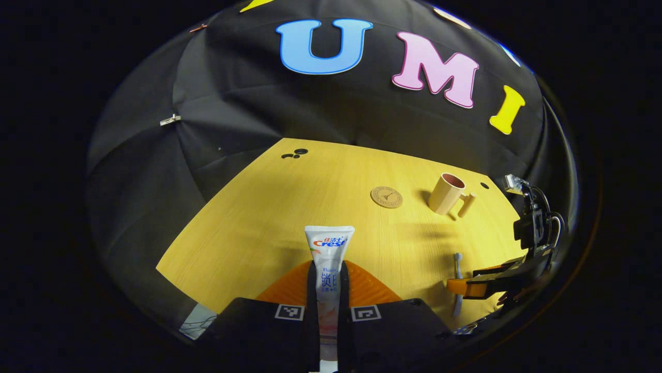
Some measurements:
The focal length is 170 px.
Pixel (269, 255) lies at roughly 0.255 m from the camera.
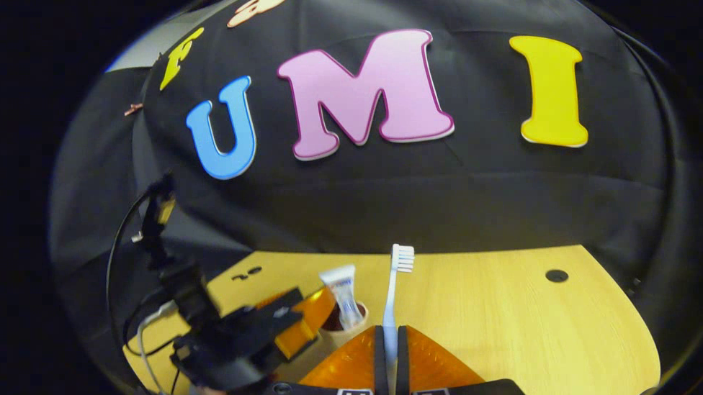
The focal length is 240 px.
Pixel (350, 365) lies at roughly 0.076 m from the camera.
